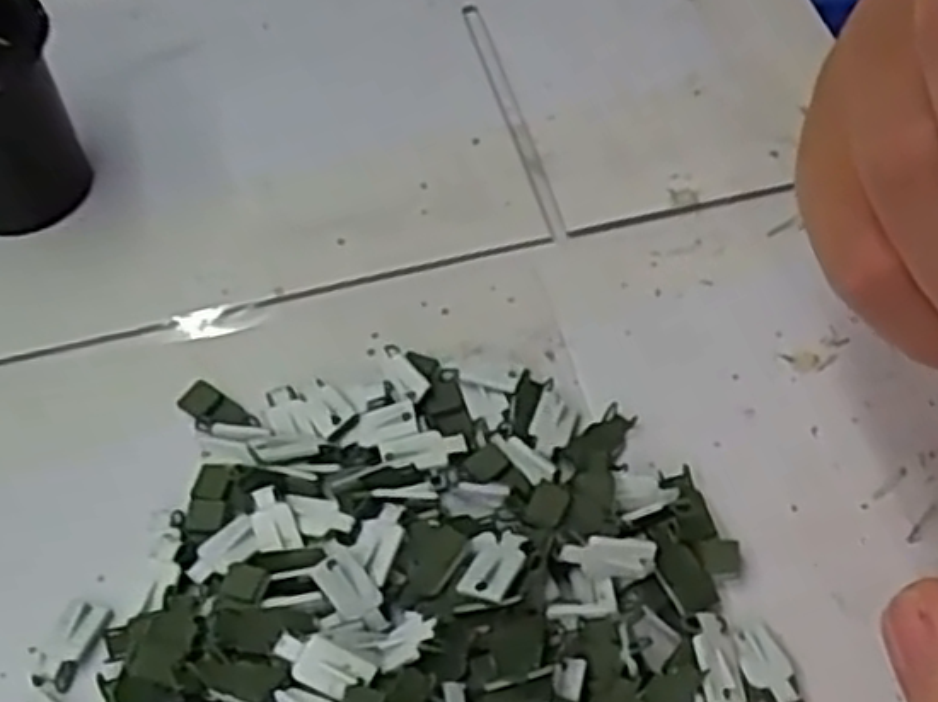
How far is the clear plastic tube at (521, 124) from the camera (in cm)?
23.4
